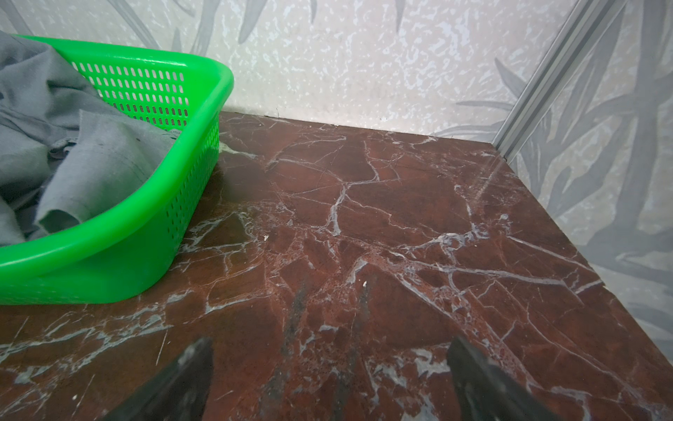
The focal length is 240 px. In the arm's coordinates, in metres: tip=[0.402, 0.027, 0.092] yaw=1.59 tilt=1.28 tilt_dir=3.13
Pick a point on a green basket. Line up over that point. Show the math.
Green basket: at (99, 262)
Spot straight below the gripper: (314, 397)
Offset right in the image ≈ -0.125 m
Offset up in the image ≈ 0.045 m
Image right, in the arm's axes = (cos(yaw), sin(yaw)) = (cos(1.59), sin(1.59)) = (-0.019, 1.000)
Image up, in the arm's axes = (-sin(yaw), cos(yaw)) = (-1.000, -0.019)
Move = offset right × image right + offset up × image up = -0.125 × (-0.019, 1.000) + 0.045 × (-1.000, -0.019) = (-0.043, -0.126) m
Target = tip + move = (0.402, 0.027) + (-0.043, -0.126) = (0.359, -0.099) m
Length of the move = √((-0.043)² + (-0.126)²) = 0.133 m
Lined up before the move (within 0.02 m)? 0.133 ≥ 0.02, so no
